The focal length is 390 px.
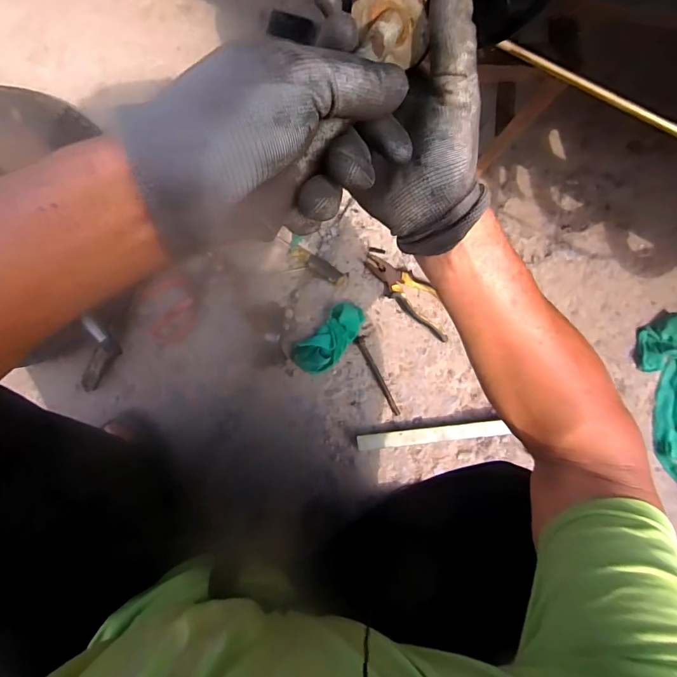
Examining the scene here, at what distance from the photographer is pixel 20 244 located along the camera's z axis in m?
0.164

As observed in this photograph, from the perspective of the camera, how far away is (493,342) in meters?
0.306

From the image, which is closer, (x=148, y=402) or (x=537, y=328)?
(x=537, y=328)

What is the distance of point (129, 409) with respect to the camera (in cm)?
68.7

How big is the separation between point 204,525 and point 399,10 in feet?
2.317

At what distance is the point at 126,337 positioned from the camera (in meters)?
0.691

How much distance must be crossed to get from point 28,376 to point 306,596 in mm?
613

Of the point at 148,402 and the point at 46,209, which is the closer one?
the point at 46,209

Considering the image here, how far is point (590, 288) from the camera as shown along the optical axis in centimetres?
72.5

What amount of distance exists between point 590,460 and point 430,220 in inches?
8.34

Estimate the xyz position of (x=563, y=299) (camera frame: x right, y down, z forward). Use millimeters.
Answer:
(395, -69, 693)

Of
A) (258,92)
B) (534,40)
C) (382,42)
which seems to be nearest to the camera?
(258,92)

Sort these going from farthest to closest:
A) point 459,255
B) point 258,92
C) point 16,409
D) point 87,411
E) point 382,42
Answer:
point 87,411 → point 16,409 → point 459,255 → point 382,42 → point 258,92

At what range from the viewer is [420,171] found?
0.819 feet

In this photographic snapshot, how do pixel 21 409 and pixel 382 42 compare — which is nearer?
pixel 382 42

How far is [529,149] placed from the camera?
71.5 centimetres

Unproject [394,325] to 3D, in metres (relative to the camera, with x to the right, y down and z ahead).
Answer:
(0.100, -0.023, 0.707)

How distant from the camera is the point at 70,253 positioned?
0.561ft

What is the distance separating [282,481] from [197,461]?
0.153 meters

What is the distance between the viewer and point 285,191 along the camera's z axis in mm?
183

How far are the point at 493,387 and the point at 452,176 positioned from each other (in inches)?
6.78

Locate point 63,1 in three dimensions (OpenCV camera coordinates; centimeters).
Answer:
(-50.6, -61.9, 72.4)

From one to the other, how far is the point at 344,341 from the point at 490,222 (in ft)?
1.423
